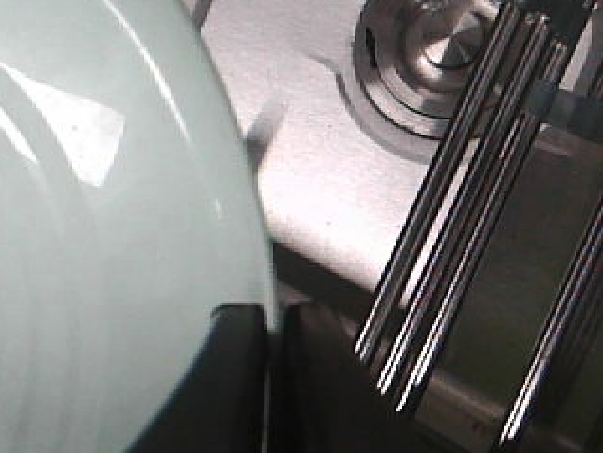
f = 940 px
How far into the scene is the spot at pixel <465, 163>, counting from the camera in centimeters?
Approx. 30.4 cm
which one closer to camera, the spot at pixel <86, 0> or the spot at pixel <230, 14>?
The spot at pixel <86, 0>
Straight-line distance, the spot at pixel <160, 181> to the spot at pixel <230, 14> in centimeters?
Approx. 43.0 cm
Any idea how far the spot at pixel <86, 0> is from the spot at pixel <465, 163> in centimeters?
Approx. 18.8 cm
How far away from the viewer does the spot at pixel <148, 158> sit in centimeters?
Approx. 13.7 cm
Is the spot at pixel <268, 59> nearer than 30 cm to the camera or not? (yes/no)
No
